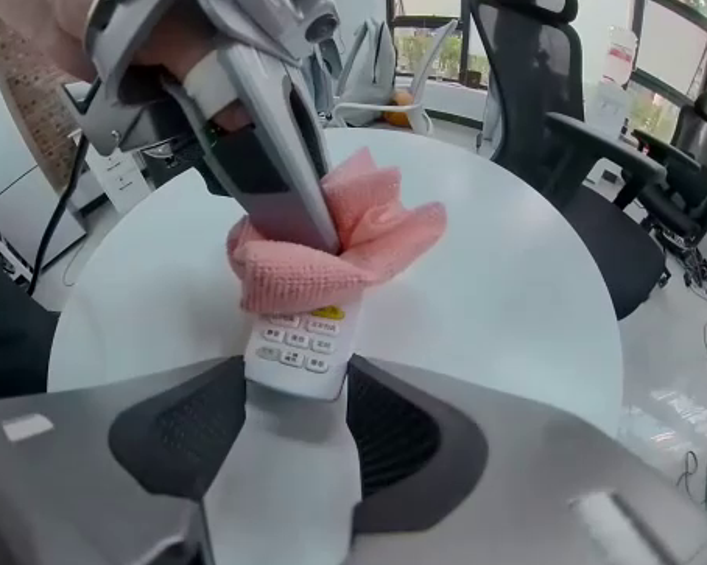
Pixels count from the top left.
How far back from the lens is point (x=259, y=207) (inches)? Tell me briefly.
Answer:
Maybe 4.1 inches.
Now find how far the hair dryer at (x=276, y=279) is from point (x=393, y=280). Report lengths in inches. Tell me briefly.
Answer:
I don't see any hair dryer in this image.
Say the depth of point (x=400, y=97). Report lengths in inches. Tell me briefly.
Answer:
Approximately 31.0 inches.
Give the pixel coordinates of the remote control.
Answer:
(x=299, y=340)
